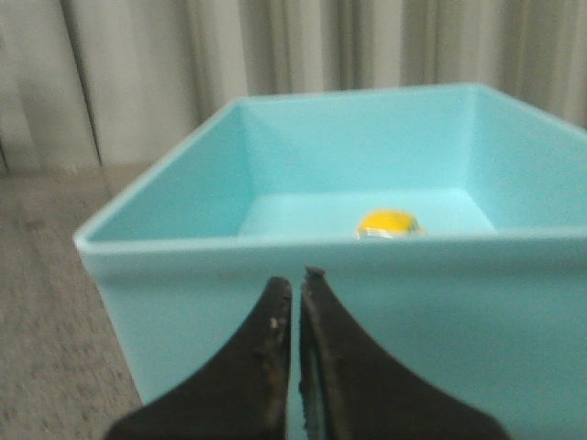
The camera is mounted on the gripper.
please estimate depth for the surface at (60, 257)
38.8 cm from the camera.
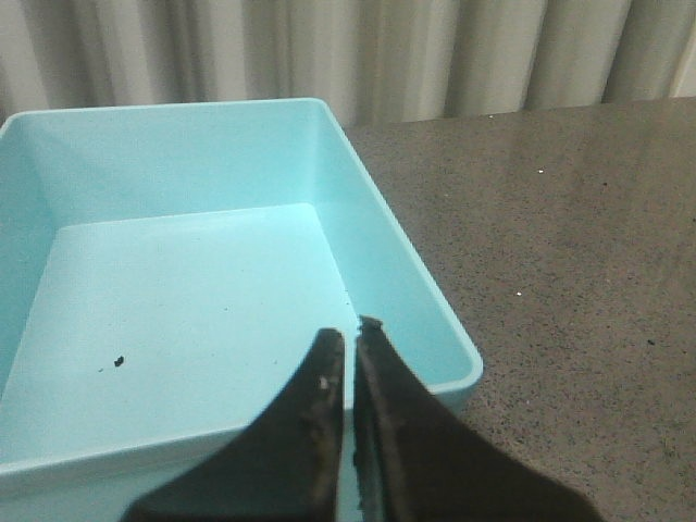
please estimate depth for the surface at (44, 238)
40.8 cm from the camera.
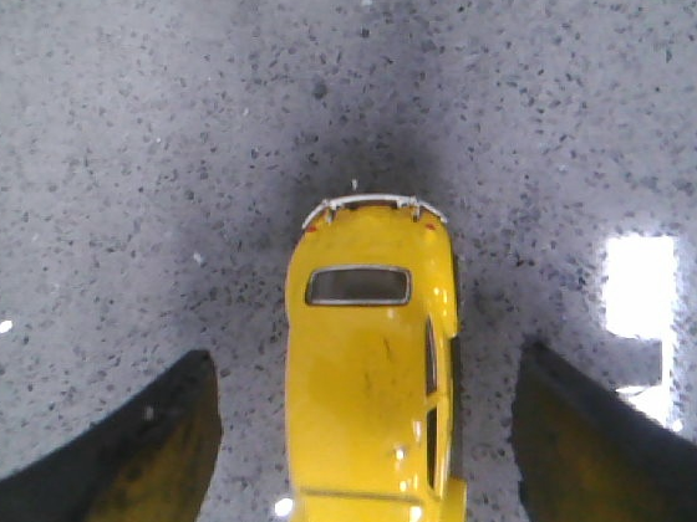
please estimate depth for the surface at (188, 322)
18.5 cm from the camera.
